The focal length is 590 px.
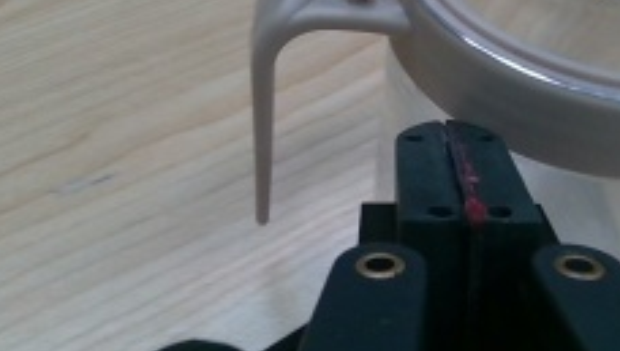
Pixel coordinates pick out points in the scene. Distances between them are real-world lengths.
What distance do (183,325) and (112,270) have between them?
2.7 centimetres

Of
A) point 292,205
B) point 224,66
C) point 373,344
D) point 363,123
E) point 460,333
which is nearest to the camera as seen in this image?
point 373,344

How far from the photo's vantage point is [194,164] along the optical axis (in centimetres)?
19.7

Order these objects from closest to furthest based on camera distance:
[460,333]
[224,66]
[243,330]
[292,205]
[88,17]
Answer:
[460,333], [243,330], [292,205], [224,66], [88,17]

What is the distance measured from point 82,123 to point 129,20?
5.8 centimetres

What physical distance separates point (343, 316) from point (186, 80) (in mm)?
173

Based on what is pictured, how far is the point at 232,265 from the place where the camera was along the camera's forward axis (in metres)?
0.173

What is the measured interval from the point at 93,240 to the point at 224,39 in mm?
97

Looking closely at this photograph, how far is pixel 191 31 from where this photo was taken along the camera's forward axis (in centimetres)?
24.2

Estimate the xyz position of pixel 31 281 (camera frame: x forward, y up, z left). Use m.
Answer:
(0.172, -0.028, 0.074)

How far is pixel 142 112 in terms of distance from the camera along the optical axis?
0.212m

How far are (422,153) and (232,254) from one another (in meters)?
0.090

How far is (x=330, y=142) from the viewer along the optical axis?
20.2cm

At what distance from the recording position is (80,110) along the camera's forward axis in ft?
0.703

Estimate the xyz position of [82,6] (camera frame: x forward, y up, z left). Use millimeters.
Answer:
(253, 70, 92)

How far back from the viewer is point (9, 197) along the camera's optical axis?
19.0cm

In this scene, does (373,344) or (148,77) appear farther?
(148,77)

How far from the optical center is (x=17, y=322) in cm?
16.5

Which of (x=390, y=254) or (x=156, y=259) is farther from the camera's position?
(x=156, y=259)

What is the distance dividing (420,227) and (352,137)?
0.125 m

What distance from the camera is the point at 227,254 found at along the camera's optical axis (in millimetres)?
175

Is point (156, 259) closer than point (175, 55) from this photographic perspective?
Yes

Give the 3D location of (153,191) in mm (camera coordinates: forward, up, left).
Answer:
(191, -5, 47)
